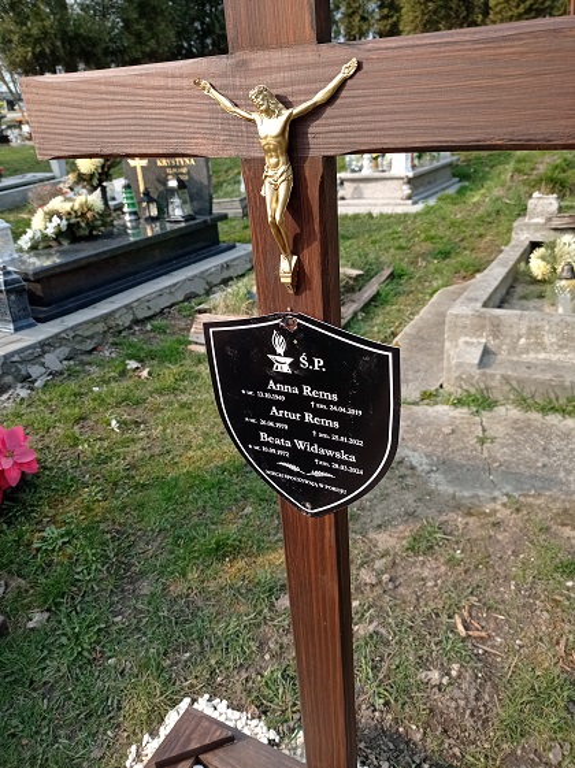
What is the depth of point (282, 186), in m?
0.610
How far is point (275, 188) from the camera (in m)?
0.610
